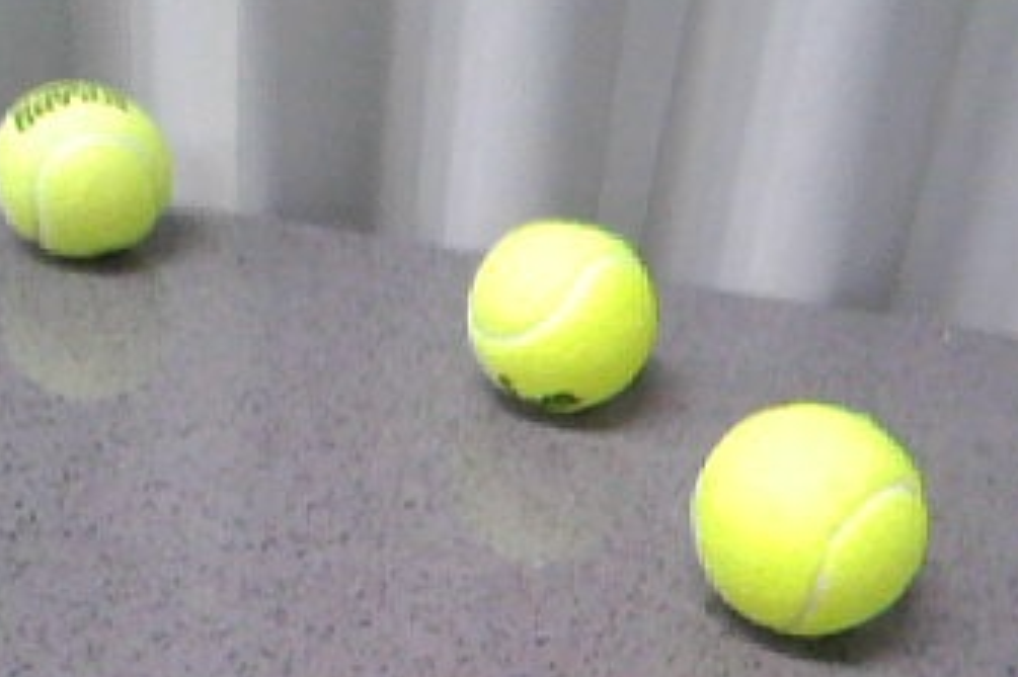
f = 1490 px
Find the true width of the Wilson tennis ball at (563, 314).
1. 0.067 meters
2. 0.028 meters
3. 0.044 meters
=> 1. 0.067 meters
